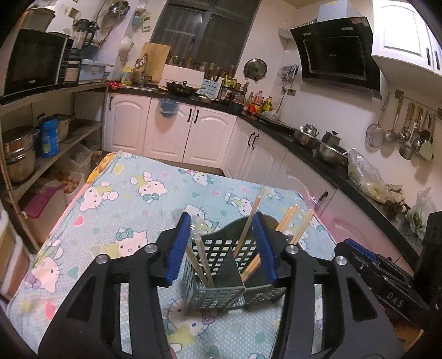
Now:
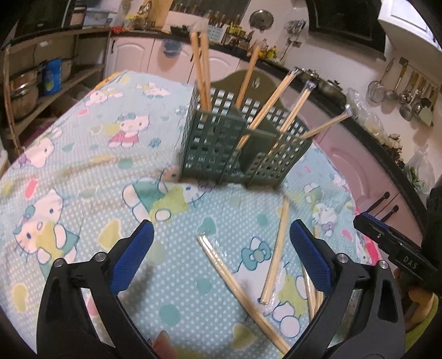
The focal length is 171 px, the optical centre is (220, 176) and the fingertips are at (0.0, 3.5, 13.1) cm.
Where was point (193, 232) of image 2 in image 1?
[201, 357]
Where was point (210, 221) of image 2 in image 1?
[215, 348]
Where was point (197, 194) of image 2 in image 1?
[202, 328]
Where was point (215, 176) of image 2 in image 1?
[217, 308]
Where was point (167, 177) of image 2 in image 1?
[174, 313]
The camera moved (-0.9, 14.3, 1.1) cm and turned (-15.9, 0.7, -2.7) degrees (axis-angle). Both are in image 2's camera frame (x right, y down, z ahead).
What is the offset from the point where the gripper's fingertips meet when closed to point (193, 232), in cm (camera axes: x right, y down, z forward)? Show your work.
In image 1: (201, 357)
Lens distortion: too large to triangulate
Estimated depth ≈ 18.3 cm
Right of the camera ≈ -3.1 cm
Down from the camera ≈ 6.3 cm
From the fingertips = (right, down, depth) − fingertips = (-3.1, 6.3, 18.3) − (0.0, 3.5, 13.1) = (-3.1, 2.8, 5.2) cm
Between the fingers? no
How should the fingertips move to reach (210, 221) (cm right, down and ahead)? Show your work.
In image 1: (215, 348)
Lens distortion: too large to triangulate
Estimated depth ≈ 20.1 cm
Right of the camera = (x − centre x) × depth ÷ focal length = (210 − 220) × 20.1 ÷ 171 = -1.2 cm
Down from the camera = (y − centre y) × depth ÷ focal length = (221 − 176) × 20.1 ÷ 171 = 5.3 cm
From the fingertips = (right, down, depth) − fingertips = (-1.2, 5.3, 20.1) − (0.0, 3.5, 13.1) = (-1.2, 1.8, 7.0) cm
Between the fingers? no
